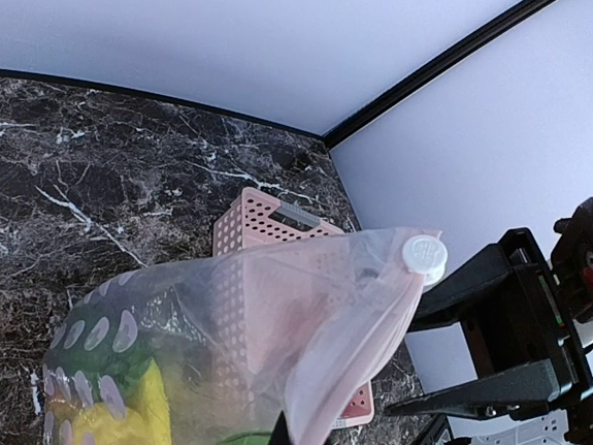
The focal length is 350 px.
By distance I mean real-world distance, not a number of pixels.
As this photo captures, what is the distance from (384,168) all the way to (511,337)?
0.717 meters

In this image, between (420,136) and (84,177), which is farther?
(420,136)

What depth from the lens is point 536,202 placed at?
0.610 meters

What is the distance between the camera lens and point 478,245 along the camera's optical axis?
2.284 feet

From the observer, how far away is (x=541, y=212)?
60.4cm

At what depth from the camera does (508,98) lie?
641 mm

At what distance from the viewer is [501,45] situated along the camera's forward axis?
0.639 metres

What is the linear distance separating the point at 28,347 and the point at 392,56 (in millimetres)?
774

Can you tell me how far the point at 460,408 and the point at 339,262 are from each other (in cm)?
9.6

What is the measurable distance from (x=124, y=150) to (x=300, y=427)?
44.6 cm

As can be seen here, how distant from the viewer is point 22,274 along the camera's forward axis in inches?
10.70

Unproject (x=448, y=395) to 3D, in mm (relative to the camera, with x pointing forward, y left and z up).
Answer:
(134, -67, -76)

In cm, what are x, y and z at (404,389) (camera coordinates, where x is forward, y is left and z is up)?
(64.2, -22.2, -33.8)

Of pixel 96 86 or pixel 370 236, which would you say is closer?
pixel 370 236

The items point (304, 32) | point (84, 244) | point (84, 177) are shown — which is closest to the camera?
point (84, 244)

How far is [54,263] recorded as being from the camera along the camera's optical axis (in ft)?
0.991

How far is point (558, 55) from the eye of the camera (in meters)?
0.557

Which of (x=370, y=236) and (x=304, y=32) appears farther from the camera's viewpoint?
(x=304, y=32)

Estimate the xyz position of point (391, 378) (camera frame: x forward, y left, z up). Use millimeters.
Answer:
(626, -186, -301)

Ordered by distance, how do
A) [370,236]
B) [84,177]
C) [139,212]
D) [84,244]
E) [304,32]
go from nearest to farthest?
[370,236] → [84,244] → [84,177] → [139,212] → [304,32]

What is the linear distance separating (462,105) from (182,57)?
0.594 m

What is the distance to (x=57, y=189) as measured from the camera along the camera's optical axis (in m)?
0.336

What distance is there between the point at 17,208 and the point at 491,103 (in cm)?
84.9
